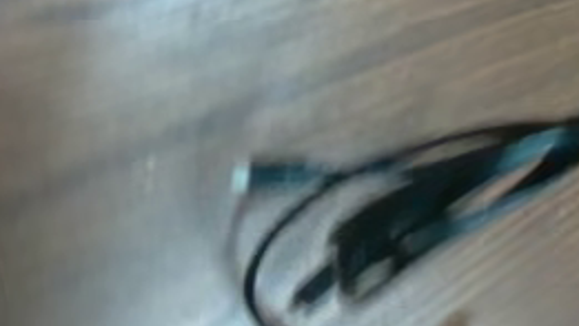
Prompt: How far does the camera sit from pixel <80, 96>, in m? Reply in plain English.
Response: Pixel <80, 96> has a depth from the camera of 0.332m.

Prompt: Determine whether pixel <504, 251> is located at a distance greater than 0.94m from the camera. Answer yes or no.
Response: no

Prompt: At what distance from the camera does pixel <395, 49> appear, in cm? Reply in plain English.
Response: From the lens, pixel <395, 49> is about 36.3cm away.

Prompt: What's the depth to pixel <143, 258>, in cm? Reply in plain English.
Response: The estimated depth of pixel <143, 258> from the camera is 35.4cm.

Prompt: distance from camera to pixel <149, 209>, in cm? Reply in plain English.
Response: Looking through the camera, pixel <149, 209> is about 34.9cm away.

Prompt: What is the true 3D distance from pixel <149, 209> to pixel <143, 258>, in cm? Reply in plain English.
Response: Going straight from pixel <149, 209> to pixel <143, 258> covers 2.4cm.

